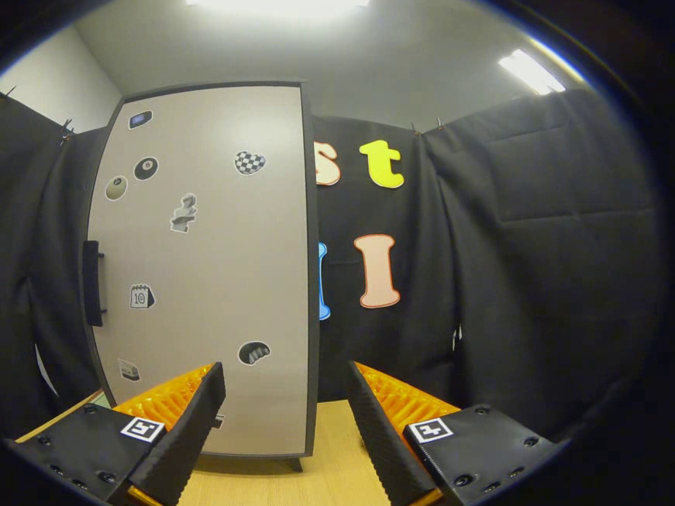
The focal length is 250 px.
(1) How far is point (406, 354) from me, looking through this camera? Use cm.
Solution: 92.7 centimetres
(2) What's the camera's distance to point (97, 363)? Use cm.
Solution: 21.8 centimetres
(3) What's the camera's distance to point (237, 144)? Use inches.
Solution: 12.7 inches
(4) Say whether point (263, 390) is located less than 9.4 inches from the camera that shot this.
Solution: no
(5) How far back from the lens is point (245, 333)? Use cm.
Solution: 31.4 centimetres
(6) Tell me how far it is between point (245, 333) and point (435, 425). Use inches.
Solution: 12.0 inches
